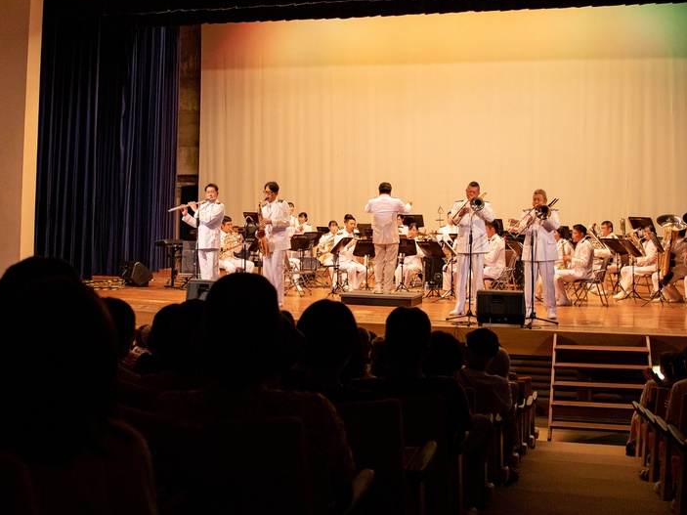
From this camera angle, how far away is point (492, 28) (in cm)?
1544

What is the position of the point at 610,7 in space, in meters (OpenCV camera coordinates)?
(5.24, -4.92, 15.29)

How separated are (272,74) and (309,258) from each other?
17.5 feet

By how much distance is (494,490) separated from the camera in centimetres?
419

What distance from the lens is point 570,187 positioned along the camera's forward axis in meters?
15.2

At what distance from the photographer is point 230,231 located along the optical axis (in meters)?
12.2

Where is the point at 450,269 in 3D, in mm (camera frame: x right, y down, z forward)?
(1659, 179, 12253)

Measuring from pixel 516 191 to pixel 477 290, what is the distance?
7498mm

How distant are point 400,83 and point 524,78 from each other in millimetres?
2467

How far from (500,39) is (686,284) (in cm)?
714

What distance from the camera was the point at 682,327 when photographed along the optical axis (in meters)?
7.90

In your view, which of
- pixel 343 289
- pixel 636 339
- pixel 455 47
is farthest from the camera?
pixel 455 47

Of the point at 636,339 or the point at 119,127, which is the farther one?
the point at 119,127

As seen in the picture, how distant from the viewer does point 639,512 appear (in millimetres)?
3726

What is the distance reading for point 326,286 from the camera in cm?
1426

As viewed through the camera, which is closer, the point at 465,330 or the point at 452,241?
the point at 465,330

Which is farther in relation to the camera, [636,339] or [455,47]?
[455,47]

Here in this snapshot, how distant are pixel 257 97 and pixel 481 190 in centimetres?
510

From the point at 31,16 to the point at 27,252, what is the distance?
3122 millimetres

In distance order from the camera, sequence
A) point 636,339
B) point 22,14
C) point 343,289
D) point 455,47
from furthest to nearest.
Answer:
point 455,47, point 343,289, point 22,14, point 636,339

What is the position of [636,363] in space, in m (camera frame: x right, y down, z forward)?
(2.82, 1.02, 7.61)

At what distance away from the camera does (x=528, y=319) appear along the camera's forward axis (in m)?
8.92

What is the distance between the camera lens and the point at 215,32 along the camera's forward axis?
55.7ft
